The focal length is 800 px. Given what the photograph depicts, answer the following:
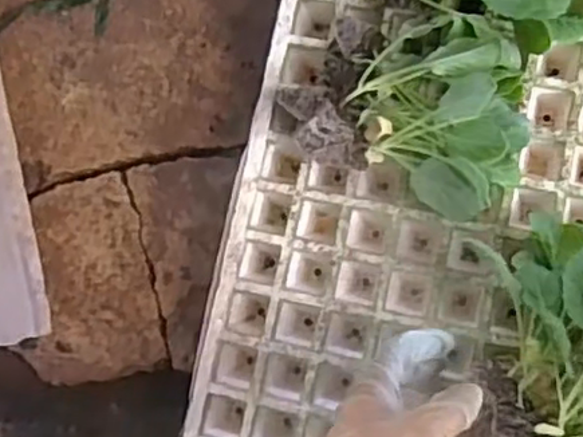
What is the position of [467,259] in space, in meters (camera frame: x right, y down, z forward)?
(0.119, 0.028, 0.534)

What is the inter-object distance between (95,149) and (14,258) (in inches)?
3.98

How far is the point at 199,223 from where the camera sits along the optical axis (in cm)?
62.6

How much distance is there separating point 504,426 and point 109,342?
315mm

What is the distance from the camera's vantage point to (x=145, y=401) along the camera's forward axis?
0.650m

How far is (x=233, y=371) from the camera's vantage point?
58.7cm

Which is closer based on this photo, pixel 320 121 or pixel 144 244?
pixel 320 121

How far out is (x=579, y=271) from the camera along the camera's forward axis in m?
0.456

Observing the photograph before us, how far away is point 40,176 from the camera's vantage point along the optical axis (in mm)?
662

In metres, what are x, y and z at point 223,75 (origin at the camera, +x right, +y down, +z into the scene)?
(-0.053, -0.113, 0.636)

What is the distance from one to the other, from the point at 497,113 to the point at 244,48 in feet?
0.727

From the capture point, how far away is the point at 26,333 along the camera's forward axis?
2.085 feet

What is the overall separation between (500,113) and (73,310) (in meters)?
0.359

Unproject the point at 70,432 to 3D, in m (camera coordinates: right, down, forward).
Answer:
(-0.168, 0.164, 0.665)

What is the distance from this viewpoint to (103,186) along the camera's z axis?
2.131 feet

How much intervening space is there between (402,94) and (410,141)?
0.038 m

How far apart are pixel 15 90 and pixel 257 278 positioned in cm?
25.7

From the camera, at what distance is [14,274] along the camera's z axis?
0.644m

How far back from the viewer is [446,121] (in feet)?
1.683

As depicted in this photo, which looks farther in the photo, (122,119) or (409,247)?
(122,119)
